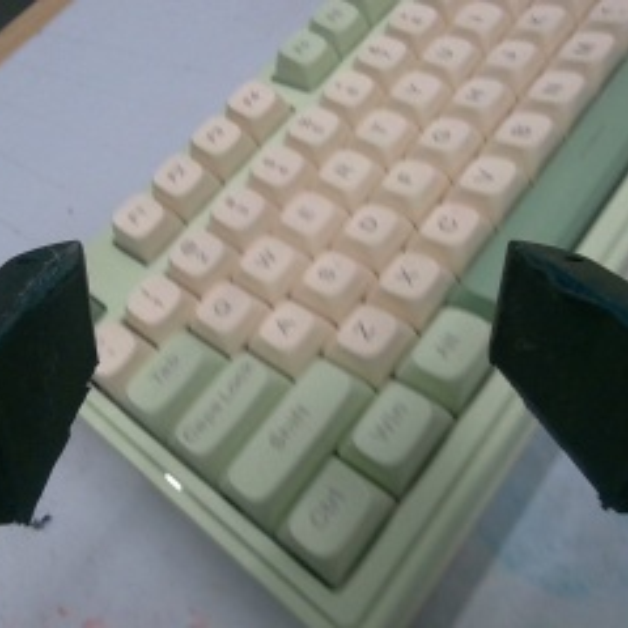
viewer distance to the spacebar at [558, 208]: 14 cm
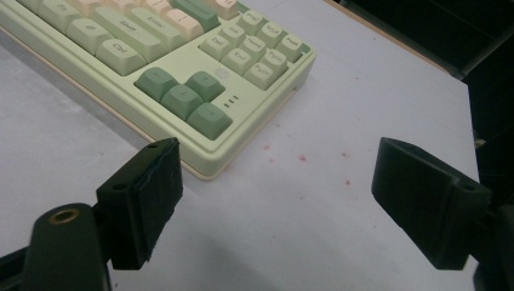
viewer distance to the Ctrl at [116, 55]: 15 cm
